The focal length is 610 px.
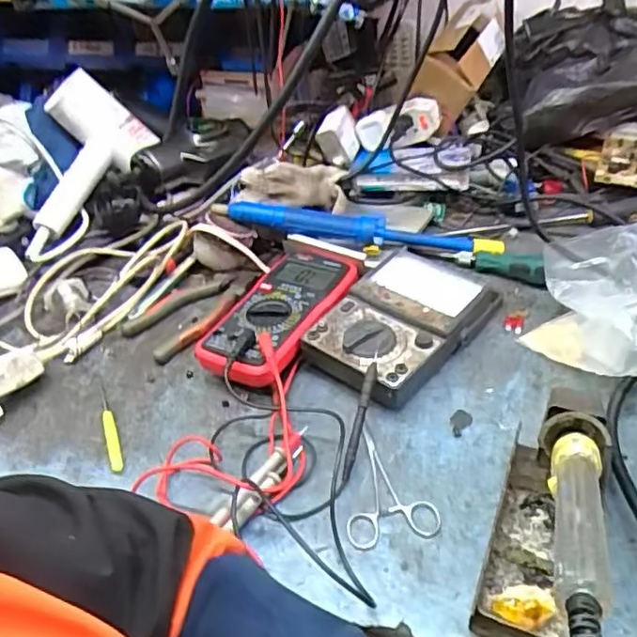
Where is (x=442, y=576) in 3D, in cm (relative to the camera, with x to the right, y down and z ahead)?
(8.8, 18.2, 43.2)

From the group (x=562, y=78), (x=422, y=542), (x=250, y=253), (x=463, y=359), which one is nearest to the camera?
(x=422, y=542)

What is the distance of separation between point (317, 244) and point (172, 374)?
218 mm

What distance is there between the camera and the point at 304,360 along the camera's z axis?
0.596 metres

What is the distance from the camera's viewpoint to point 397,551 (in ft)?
1.473

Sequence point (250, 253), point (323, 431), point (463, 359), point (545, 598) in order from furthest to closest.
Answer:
point (250, 253) > point (463, 359) > point (323, 431) > point (545, 598)

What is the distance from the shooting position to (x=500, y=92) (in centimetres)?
91.0

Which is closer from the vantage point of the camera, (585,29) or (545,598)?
(545,598)

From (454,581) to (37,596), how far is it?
294 mm

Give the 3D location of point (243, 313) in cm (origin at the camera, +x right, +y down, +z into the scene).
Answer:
(-7.4, -0.5, 60.4)

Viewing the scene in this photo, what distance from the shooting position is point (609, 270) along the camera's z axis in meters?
0.563

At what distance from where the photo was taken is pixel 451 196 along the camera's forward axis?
76.7 centimetres

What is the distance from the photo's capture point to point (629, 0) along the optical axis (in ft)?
2.745

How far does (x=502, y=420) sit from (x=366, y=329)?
14.4 centimetres

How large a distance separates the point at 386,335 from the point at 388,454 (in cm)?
10.8

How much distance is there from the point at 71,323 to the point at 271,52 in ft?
1.329

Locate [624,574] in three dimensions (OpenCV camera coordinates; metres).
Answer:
(0.213, 0.178, 0.425)

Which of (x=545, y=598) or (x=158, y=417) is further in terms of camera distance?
(x=158, y=417)

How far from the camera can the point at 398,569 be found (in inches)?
17.31

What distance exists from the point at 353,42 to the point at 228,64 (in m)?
0.182

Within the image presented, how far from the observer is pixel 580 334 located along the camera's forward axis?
22.63 inches

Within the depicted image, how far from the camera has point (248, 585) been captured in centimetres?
32.6
